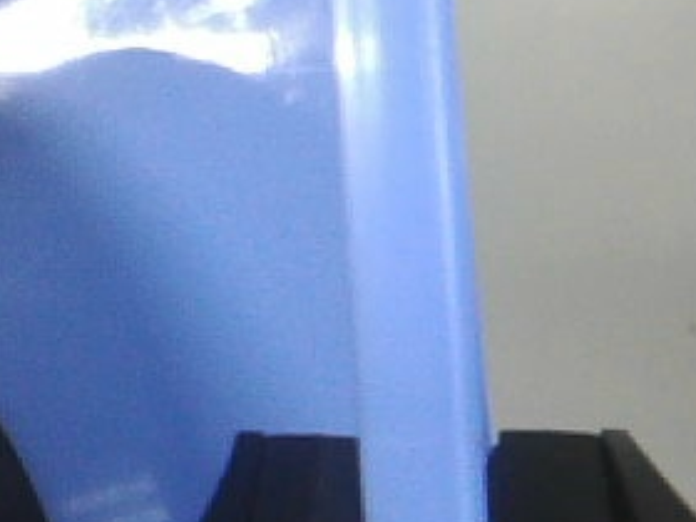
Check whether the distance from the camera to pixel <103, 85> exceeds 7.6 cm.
Yes.

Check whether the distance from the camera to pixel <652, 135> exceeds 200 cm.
No.

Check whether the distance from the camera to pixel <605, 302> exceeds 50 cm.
Yes.

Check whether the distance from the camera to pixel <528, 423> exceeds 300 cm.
No.

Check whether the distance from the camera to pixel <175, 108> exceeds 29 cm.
No.

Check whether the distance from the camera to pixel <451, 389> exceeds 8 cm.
Yes.

